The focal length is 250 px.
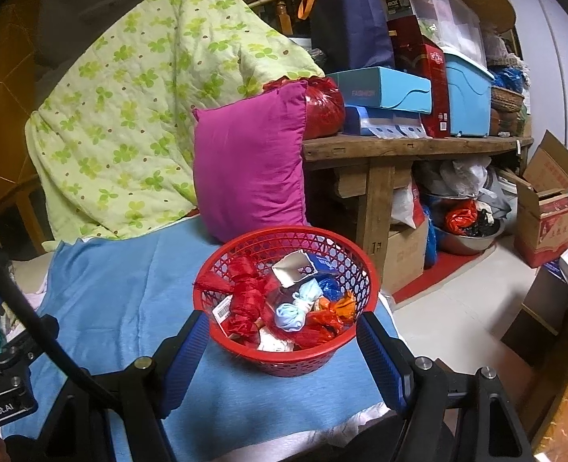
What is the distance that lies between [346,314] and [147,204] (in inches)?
38.34

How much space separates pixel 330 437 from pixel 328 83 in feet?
2.22

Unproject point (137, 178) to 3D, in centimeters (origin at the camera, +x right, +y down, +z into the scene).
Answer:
(-67.9, -25.5, 98.2)

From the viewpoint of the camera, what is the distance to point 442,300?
0.86m

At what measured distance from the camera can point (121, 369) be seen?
31.5cm

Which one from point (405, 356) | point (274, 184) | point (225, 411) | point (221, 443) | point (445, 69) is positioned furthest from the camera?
point (445, 69)

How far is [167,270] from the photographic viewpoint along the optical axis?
57.4cm

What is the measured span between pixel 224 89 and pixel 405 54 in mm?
602

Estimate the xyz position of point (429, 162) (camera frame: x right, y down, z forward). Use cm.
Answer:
(72.6, -35.4, 103.6)

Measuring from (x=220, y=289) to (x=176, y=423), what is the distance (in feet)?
0.72

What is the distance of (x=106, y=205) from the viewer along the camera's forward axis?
0.87 m

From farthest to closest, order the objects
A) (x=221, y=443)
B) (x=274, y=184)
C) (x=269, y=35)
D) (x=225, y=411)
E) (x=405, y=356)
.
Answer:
(x=269, y=35), (x=274, y=184), (x=225, y=411), (x=221, y=443), (x=405, y=356)

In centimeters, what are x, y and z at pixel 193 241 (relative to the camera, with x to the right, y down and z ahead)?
(-27.6, 3.0, 71.0)

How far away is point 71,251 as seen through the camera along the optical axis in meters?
0.64

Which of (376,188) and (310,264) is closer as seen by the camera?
(310,264)

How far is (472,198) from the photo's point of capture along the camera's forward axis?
0.90 meters

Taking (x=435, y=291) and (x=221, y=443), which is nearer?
(x=221, y=443)

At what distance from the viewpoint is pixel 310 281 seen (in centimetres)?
31.4

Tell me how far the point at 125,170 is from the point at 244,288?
1.04 metres

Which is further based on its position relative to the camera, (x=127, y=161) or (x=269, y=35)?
(x=127, y=161)

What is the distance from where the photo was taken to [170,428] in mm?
239

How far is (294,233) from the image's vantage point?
0.41m

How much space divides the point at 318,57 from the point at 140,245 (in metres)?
0.87
